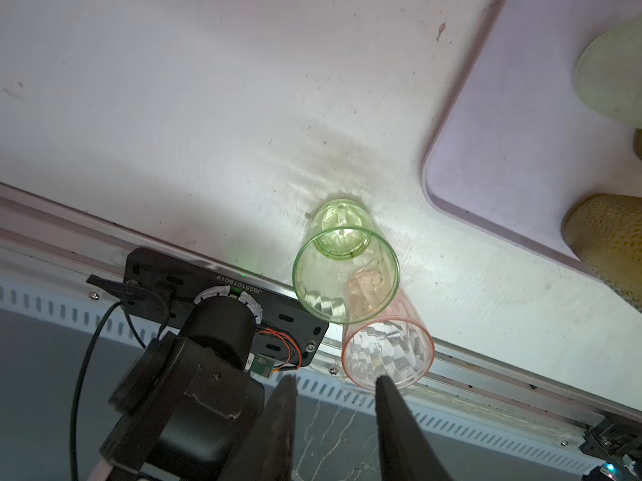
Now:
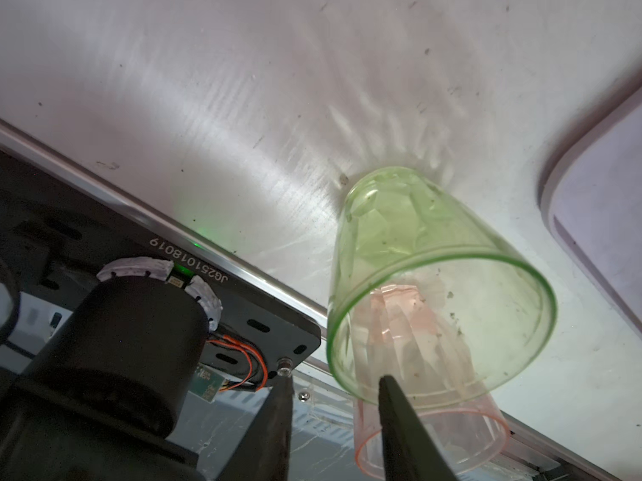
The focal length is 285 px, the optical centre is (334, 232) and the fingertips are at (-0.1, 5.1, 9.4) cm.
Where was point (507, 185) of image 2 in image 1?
[403, 191]
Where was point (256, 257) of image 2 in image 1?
[274, 274]
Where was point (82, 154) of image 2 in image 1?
[179, 240]
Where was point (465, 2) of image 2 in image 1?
[333, 117]
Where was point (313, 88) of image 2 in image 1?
[277, 176]
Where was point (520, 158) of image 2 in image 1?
[402, 174]
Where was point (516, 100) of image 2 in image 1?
[382, 147]
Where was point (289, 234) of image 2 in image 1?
[289, 255]
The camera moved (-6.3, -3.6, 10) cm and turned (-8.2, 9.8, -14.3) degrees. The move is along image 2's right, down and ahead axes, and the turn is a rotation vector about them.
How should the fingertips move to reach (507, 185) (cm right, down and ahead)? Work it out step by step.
Match in image 1: (403, 191)
Lens distortion: small
Without the rotation = (403, 191) rotated by (8.2, -9.8, 14.3) degrees = (368, 163)
Shift in x = 368 − 507 = -139 px
Pixels from centre = 368 − 334 = 34 px
Depth = (focal length × move right − pixels from centre × move ahead) ÷ shift = (285 × (-6.3) − 34 × 10) ÷ (-139) = (-1795.5 − 340) ÷ (-139) = -2135.5 ÷ (-139) = 15.4 cm
Right of the camera = (x − centre x) × depth ÷ focal length = (507 − 334) × 15.4 ÷ 285 = 9.3 cm
Down from the camera = (y − centre y) × depth ÷ focal length = (185 − 232) × 15.4 ÷ 285 = -2.5 cm
Offset = (right, down, depth) − fingertips = (9.3, -2.5, 15.4) − (-0.1, 5.1, 9.4) = (9.4, -7.6, 6.0) cm
Would the fingertips close on that exact spot? no
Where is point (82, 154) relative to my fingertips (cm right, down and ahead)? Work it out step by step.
Match in image 1: (179, 240)
Lens distortion: small
Without the rotation = (179, 240) rotated by (8.2, -9.8, 14.3) degrees = (114, 147)
Shift in x = 114 − 82 = 32 px
Pixels from centre = 114 − 334 = -220 px
Depth = (focal length × move right − pixels from centre × move ahead) ÷ shift = (285 × (-6.3) − (-220) × 10) ÷ 32 = (-1795.5 − (-2200)) ÷ 32 = 404.5 ÷ 32 = 12.6 cm
Right of the camera ≈ -11.2 cm
Down from the camera ≈ -3.2 cm
Offset = (right, down, depth) − fingertips = (-11.2, -3.2, 12.6) − (-0.1, 5.1, 9.4) = (-11.1, -8.3, 3.2) cm
Would the fingertips close on that exact spot? no
